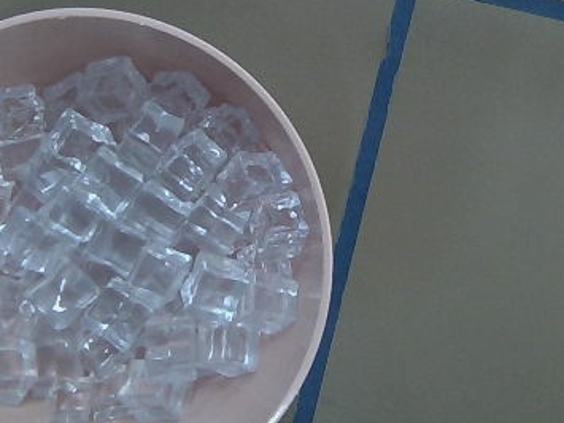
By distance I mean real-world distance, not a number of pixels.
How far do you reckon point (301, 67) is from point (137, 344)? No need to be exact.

about 159 mm

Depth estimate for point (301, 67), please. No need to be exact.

about 380 mm

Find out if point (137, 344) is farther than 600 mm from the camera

no

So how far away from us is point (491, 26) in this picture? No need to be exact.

about 374 mm

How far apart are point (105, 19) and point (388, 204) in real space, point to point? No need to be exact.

about 174 mm

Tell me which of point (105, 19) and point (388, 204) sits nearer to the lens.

point (105, 19)

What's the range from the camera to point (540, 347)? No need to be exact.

about 388 mm

